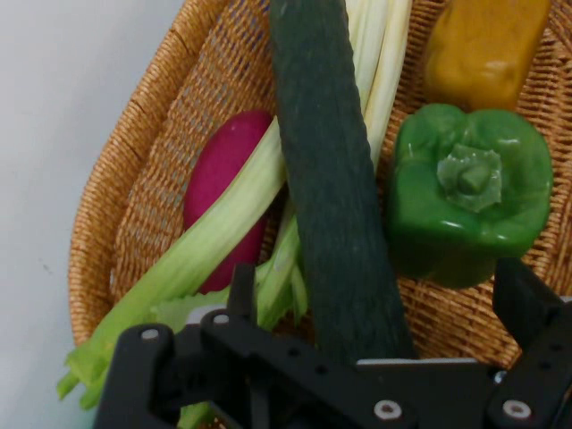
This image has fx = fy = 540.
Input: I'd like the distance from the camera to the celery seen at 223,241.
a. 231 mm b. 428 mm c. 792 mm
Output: a
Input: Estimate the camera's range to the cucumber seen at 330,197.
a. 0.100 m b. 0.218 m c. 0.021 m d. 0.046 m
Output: b
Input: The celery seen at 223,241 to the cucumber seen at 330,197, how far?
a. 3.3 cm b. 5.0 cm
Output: b
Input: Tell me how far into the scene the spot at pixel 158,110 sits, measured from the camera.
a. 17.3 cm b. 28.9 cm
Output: b
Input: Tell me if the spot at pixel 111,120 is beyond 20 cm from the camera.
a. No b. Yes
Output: b
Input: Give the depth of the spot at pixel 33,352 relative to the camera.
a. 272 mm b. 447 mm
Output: b
